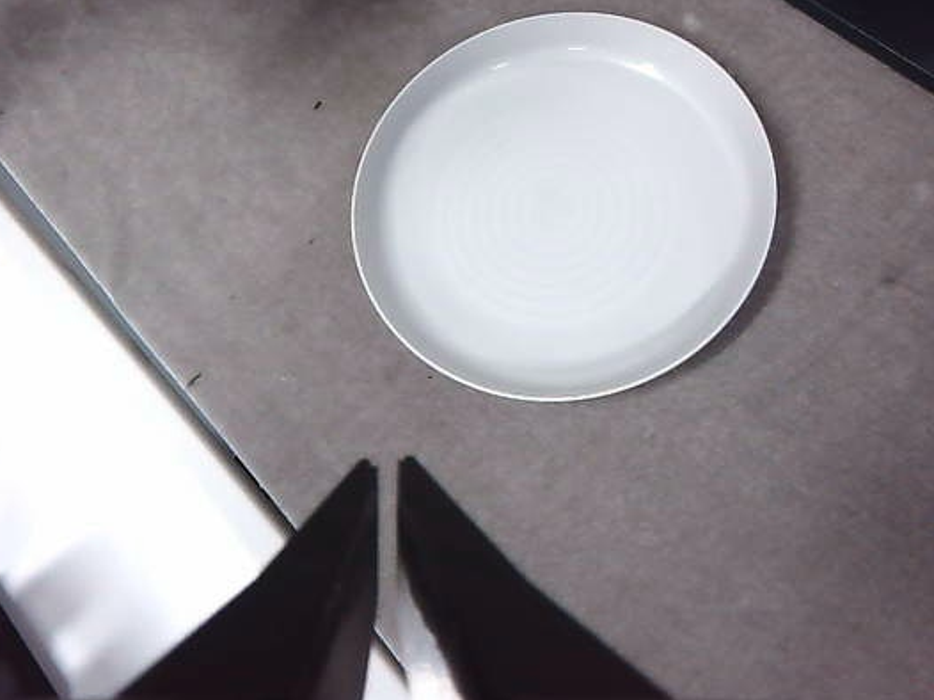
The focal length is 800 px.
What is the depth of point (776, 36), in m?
0.37
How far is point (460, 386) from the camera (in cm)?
36.5
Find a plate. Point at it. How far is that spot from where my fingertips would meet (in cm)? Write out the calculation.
Where the fingertips would meet: pixel (389, 484), depth ≈ 12.3 cm
Plate: pixel (565, 187), depth ≈ 37.4 cm
Forward = object depth - fingertip depth = 37.4 - 12.3 = 25.1 cm
Right of the fingertips ≈ 8.4 cm
Down from the fingertips ≈ -7.9 cm
Distance = √(forward² + right² + down²) = √(25.1² + 8.4² + (-7.9)²) = 27.6 cm
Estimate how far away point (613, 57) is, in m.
0.38
